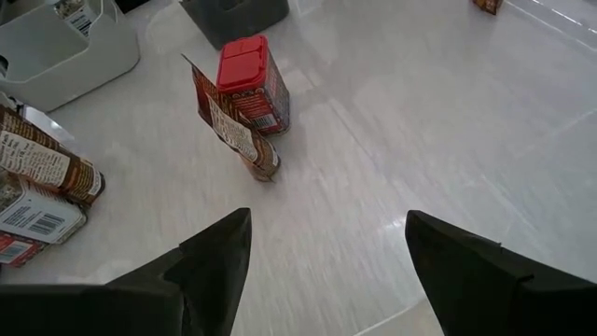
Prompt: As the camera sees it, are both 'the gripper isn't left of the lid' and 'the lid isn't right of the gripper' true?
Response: Yes.

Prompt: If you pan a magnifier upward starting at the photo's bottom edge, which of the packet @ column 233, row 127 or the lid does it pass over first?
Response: The packet.

